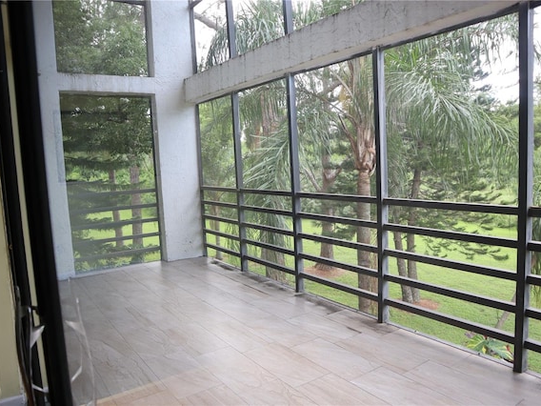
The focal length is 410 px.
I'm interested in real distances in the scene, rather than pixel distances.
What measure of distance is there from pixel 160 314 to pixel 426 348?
1.85 m

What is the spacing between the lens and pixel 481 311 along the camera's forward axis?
267cm

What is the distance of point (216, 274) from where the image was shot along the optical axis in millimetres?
4178

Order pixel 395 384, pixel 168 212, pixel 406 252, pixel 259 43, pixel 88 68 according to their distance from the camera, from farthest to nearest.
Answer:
1. pixel 168 212
2. pixel 259 43
3. pixel 406 252
4. pixel 395 384
5. pixel 88 68

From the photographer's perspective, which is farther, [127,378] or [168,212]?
[168,212]

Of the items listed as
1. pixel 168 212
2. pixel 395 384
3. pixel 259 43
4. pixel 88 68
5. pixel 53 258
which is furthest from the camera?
pixel 168 212

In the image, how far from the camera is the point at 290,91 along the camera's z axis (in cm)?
337

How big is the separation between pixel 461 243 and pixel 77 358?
276cm

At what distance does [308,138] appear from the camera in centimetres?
393

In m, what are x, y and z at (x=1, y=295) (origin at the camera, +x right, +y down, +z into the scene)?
(-1.17, 0.40, 1.79)

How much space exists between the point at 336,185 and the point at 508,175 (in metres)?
1.67

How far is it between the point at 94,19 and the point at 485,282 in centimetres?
266

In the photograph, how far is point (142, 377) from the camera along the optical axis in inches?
85.6

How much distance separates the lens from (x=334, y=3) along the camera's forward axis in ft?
10.4

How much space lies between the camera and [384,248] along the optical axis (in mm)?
2711

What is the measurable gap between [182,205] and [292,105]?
206 cm

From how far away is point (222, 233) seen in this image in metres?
4.66

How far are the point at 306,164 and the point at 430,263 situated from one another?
162 centimetres

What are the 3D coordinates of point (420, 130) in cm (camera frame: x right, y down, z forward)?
(113, -55, 311)

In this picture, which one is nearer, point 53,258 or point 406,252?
point 53,258

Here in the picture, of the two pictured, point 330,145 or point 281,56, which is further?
point 330,145

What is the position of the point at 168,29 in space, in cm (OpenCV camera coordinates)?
(-111, -188, 445)

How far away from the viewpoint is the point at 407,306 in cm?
262
